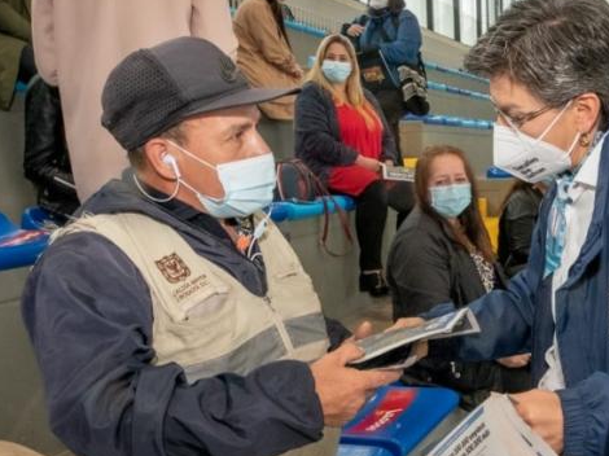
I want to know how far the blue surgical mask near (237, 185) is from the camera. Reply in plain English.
The blue surgical mask near (237, 185) sits about 1.71 m away.
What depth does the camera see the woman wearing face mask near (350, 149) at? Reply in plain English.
Roughly 4.46 m from the viewpoint.
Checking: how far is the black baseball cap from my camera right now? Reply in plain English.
Its depth is about 1.62 m.
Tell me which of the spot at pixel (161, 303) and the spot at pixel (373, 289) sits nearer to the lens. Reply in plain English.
That's the spot at pixel (161, 303).
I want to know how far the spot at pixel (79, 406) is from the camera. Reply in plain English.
1.45 m.
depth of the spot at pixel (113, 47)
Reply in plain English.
I'd say 2.37 m.
